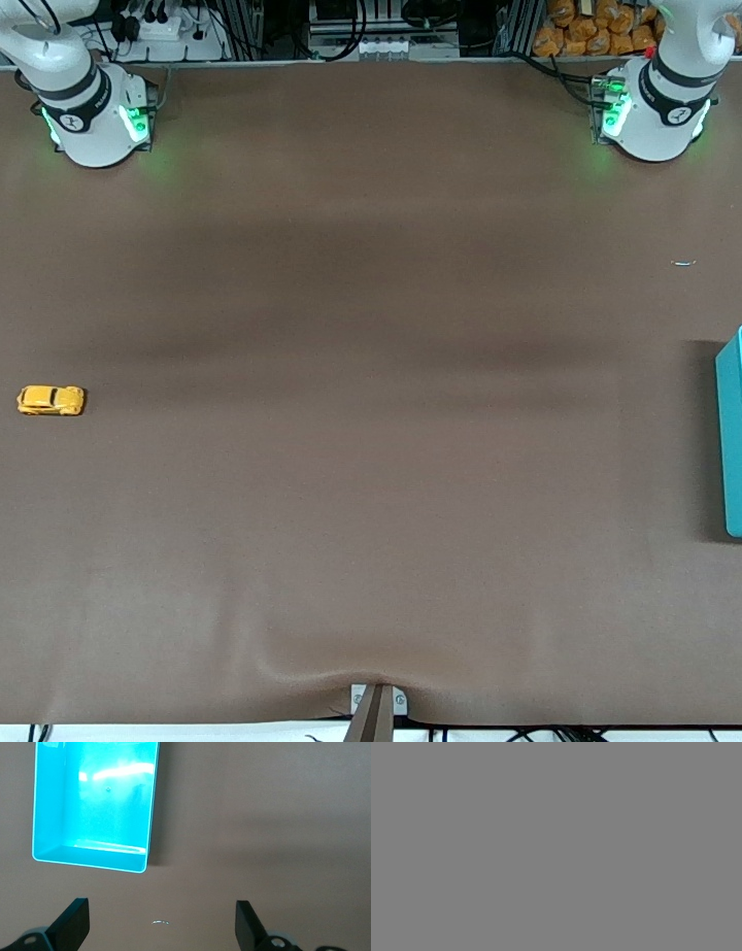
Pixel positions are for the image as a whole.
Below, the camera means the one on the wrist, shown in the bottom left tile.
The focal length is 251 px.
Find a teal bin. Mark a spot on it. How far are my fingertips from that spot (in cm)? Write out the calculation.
Where the fingertips would meet: at (162, 914), depth ≈ 16.4 cm
Teal bin: at (93, 791), depth ≈ 59.8 cm
Forward = object depth − fingertip depth = 59.8 − 16.4 = 43.4 cm
Right of the fingertips ≈ -19.5 cm
Down from the fingertips ≈ -13.0 cm
Total distance = √(forward² + right² + down²) = √(43.4² + (-19.5)² + (-13.0)²) = 49.3 cm
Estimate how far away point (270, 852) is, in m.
0.60
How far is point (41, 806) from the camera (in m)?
0.52
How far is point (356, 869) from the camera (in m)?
0.60
